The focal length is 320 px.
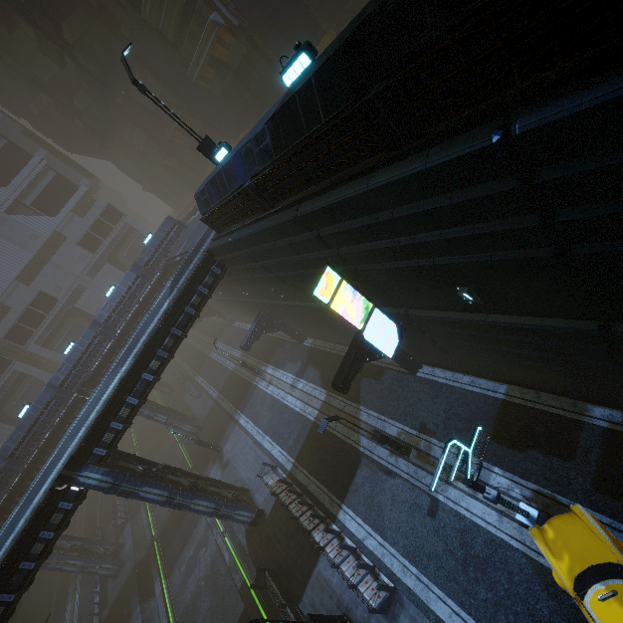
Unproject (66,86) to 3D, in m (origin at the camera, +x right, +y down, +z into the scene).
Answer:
(-27.55, -25.30, 35.49)

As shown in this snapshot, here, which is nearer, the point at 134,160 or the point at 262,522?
the point at 262,522

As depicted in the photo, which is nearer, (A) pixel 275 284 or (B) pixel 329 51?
(B) pixel 329 51

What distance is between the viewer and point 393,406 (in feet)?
58.8

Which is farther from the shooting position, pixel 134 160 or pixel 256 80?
pixel 134 160

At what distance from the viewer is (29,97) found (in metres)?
42.7

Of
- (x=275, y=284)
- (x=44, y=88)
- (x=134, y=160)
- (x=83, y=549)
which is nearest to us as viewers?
(x=275, y=284)

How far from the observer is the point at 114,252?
4936 cm

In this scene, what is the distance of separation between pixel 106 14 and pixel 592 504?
43821mm

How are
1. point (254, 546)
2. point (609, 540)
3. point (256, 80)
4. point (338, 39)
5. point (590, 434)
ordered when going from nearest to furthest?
point (338, 39)
point (609, 540)
point (590, 434)
point (254, 546)
point (256, 80)

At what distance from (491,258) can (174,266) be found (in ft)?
85.2

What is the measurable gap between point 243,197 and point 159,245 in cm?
2163

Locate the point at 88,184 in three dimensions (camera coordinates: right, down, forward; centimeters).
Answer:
(-3479, -1975, 4927)

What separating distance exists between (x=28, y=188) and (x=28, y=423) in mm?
35907

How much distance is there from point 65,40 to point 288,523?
138ft

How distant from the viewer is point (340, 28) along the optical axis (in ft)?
74.4

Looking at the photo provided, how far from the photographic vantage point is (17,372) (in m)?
43.9

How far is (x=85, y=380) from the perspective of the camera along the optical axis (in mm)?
27202

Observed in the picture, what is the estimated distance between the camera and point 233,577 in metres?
20.2

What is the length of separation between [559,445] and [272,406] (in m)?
19.4

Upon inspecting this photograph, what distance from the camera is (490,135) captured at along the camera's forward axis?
482 centimetres

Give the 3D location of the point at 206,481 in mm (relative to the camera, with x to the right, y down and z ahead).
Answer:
(-6866, 11081, 20786)

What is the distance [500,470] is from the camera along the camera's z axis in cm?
1278
